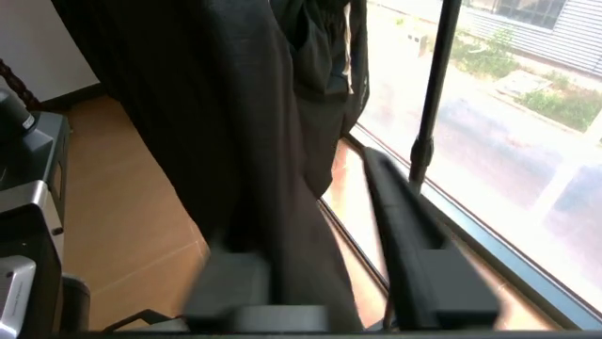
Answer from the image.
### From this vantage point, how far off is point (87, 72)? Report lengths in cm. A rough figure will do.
around 223 cm

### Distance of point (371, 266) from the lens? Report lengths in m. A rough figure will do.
around 1.18 m

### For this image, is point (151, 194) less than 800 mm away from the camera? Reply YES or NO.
NO

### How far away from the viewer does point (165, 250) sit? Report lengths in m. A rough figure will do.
around 1.30 m

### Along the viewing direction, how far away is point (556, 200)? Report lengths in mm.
around 949 mm

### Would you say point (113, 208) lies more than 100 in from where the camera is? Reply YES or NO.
NO

